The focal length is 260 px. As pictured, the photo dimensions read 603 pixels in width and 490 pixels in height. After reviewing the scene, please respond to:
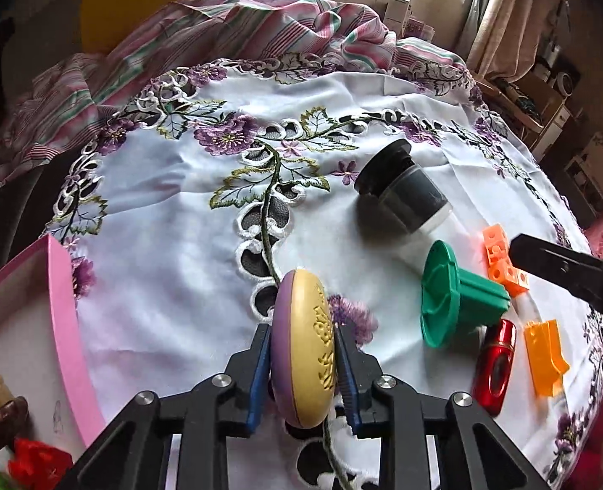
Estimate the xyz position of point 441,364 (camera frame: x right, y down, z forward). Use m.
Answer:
(0.090, 0.075, 0.135)

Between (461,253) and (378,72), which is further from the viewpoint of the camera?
(378,72)

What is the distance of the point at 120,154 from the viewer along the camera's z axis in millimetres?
200

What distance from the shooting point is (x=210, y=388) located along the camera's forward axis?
69mm

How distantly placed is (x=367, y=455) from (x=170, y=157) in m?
0.267

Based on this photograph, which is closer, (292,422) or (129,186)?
(292,422)

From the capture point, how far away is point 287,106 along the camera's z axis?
0.264m

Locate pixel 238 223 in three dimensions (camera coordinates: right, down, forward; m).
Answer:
(-0.043, -0.015, 0.173)

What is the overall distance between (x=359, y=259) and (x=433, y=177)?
14.4 cm

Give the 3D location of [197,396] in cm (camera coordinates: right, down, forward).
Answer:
(-3.2, 4.6, 6.4)

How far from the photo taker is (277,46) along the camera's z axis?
1.042ft

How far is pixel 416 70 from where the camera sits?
34.7cm

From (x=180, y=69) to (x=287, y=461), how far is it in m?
0.412

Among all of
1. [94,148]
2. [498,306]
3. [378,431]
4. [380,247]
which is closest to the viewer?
[378,431]

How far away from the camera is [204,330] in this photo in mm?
131

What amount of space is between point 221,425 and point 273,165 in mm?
192

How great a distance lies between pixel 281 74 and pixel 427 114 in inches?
8.71

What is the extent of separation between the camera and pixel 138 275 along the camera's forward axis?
14.2cm

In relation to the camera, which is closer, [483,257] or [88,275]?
[88,275]

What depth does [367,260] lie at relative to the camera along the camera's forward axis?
0.172 meters

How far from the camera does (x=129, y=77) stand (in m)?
0.338

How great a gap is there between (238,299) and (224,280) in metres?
0.015

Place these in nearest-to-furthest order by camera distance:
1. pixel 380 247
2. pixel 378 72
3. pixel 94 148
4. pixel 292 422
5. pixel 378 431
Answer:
pixel 378 431
pixel 292 422
pixel 380 247
pixel 94 148
pixel 378 72
